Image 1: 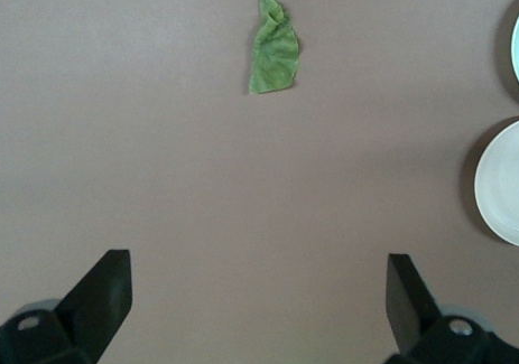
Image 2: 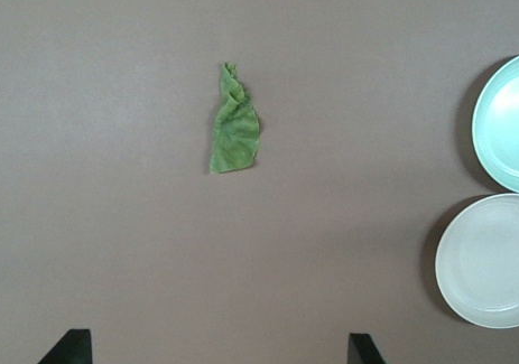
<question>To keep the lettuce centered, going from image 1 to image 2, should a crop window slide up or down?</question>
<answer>down</answer>
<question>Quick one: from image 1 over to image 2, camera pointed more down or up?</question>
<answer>up</answer>
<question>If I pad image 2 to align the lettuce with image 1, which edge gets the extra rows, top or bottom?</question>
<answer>bottom</answer>
